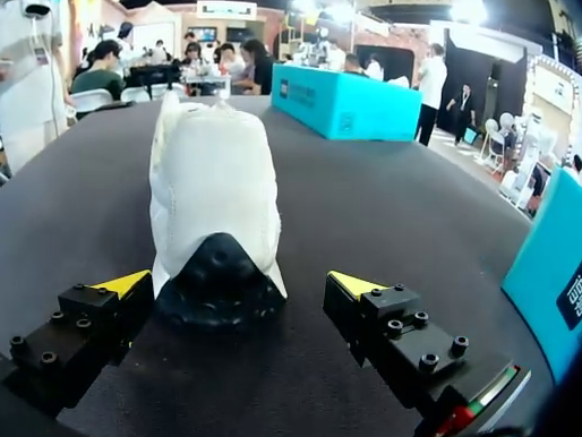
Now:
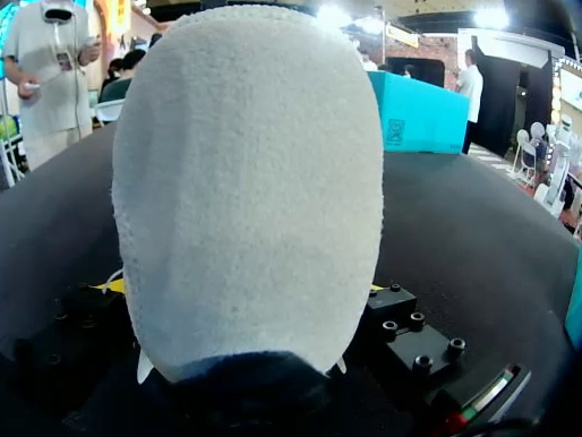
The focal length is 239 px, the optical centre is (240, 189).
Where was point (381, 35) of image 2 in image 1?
[350, 24]
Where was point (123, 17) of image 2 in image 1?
[93, 5]
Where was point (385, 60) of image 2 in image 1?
[353, 48]
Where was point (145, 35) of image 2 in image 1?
[113, 22]
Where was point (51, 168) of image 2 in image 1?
[39, 165]
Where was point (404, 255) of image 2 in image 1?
[338, 221]
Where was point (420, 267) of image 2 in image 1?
[350, 230]
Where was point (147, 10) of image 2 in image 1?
out of view
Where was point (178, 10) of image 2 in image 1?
out of view
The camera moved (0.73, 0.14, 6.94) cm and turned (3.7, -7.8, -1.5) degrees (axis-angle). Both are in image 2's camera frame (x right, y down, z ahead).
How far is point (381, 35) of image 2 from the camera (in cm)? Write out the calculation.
Match in image 1: (350, 24)
Lens distortion: too large to triangulate
Depth ≈ 387.0 cm
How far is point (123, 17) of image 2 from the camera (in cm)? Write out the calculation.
Match in image 1: (93, 5)
Lens distortion: too large to triangulate
Depth ≈ 352.1 cm
